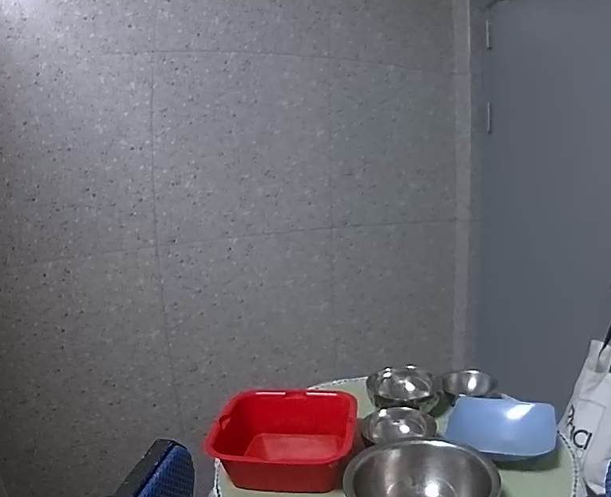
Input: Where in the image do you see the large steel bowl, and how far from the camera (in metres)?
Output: x=422, y=491, 0.81m
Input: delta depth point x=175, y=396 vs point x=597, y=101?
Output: 0.30m
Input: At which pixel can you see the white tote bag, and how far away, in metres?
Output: x=607, y=428, 1.30m
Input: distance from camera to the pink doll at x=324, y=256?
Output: I don't see any pink doll in this image.
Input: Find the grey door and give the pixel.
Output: x=571, y=165
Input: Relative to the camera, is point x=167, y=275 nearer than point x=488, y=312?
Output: Yep
